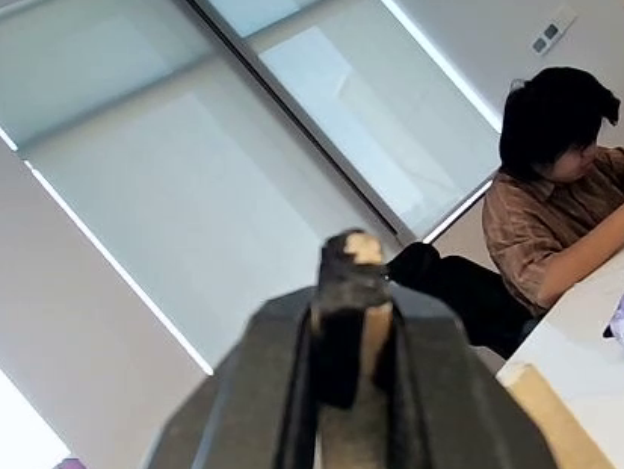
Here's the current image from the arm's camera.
**Camera distance of point [564, 388]? Use a full sentence.**
Point [564, 388] lies at roughly 616 mm from the camera.

**Camera distance of point [95, 344]? Use a full sentence.**
Point [95, 344] lies at roughly 1596 mm from the camera.

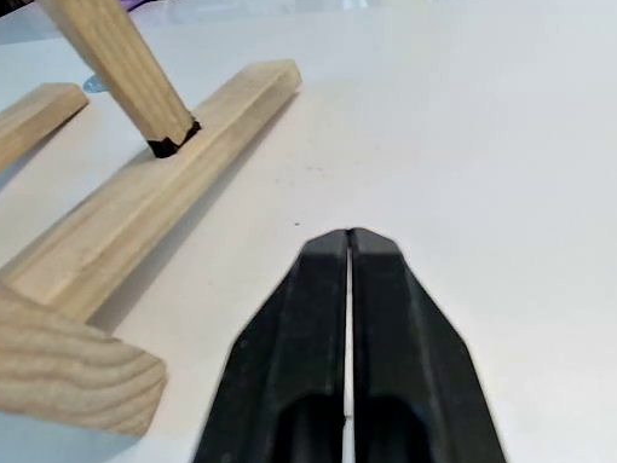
**Camera distance of point [219, 104]? Use a full sentence.**
Point [219, 104] lies at roughly 222 mm from the camera.

**Camera distance of point [612, 403]? Use a full sentence.**
Point [612, 403] lies at roughly 102 mm from the camera.

